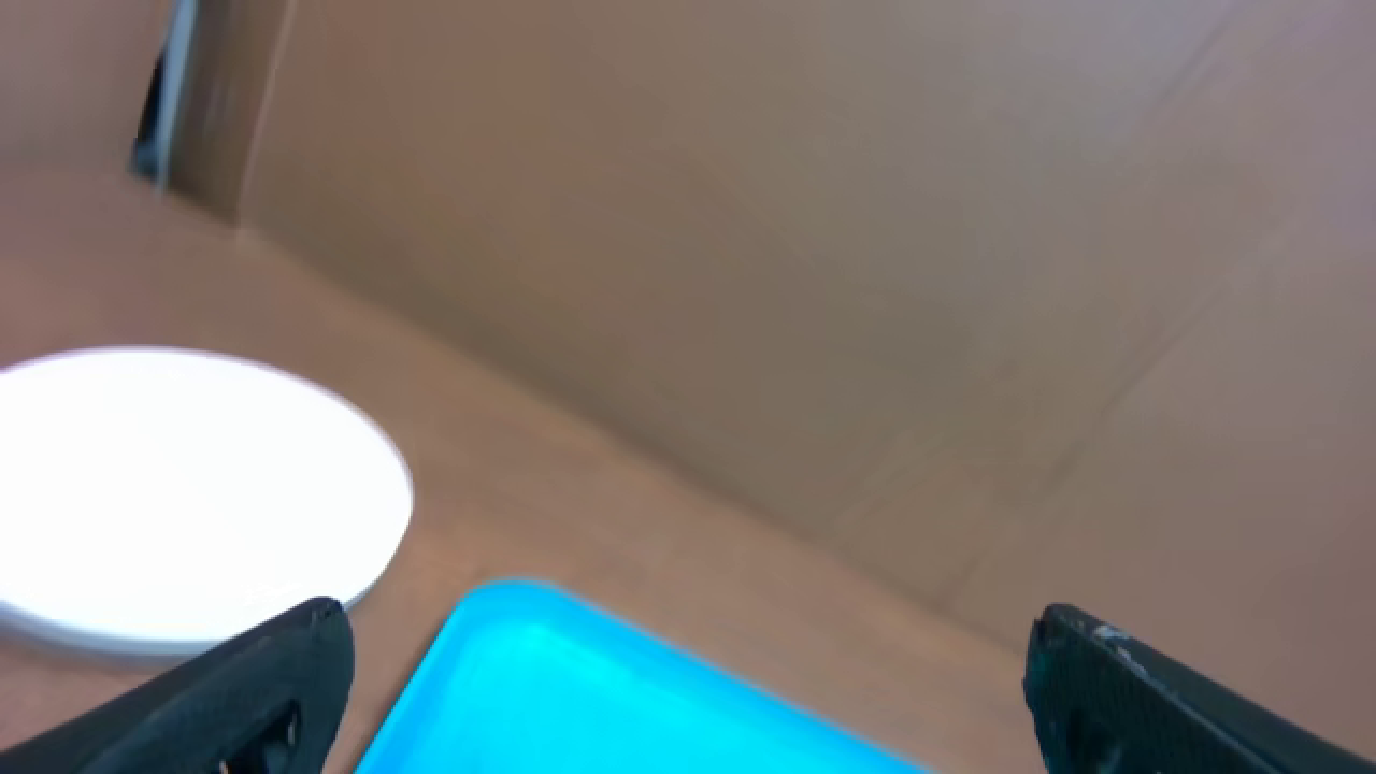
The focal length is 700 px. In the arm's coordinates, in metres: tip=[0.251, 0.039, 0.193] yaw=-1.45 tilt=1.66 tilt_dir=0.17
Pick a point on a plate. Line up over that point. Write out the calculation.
Plate: at (175, 495)
Where the gripper would land: below the picture
Offset right in the picture ~ -0.163 m
Offset up in the picture ~ 0.209 m
Picture right, in the arm's axes = (cos(yaw), sin(yaw)) = (cos(-1.45), sin(-1.45)) = (0.121, -0.993)
Picture up, in the arm's axes = (-sin(yaw), cos(yaw)) = (0.993, 0.121)
Move = offset right * picture right + offset up * picture up = -0.163 * (0.121, -0.993) + 0.209 * (0.993, 0.121) = (0.188, 0.187) m
Goal = tip + move = (0.251, 0.039) + (0.188, 0.187) = (0.439, 0.226) m
Distance to move = sqrt(0.188**2 + 0.187**2) = 0.265 m
Already lined up (within 0.02 m)? 0.265 >= 0.02, so no
